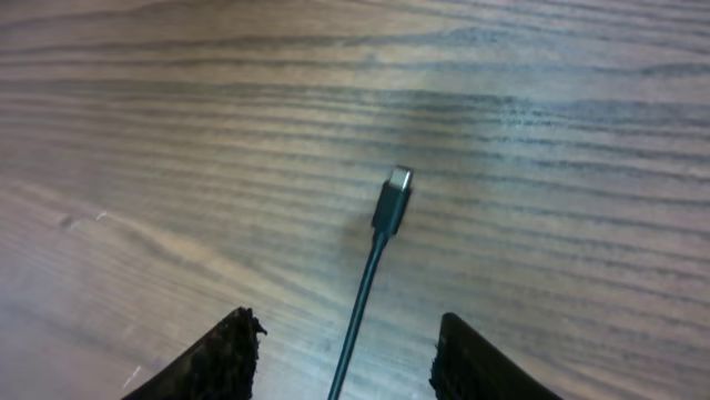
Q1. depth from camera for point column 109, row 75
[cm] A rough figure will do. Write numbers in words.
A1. eighteen centimetres

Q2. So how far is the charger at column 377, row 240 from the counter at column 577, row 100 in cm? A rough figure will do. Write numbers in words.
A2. nine centimetres

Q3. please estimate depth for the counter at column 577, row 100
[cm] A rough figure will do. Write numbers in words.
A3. thirteen centimetres

